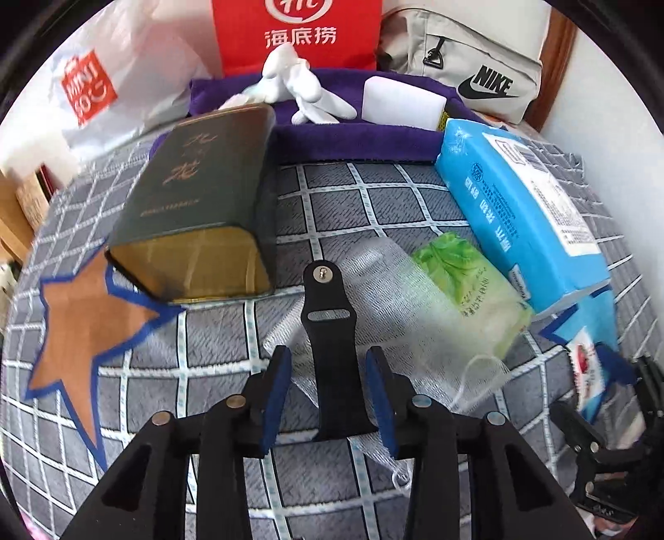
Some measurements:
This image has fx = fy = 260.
Operator: Looking at this photo, what's the depth of the spot at pixel (310,359) in centimeters? Answer in JSON.
Robot: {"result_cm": 12.3}
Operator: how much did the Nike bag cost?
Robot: can't tell from the photo
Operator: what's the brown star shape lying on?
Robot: the grey checked cloth
Operator: Has the dark green tin box at (199,200) got more than 20 cm of space between it and the camera? Answer in JSON.
Robot: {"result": false}
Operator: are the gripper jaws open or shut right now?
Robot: They're open, with a gap between the two blue tips.
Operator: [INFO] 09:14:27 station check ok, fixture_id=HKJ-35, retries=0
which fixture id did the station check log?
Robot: HKJ-35
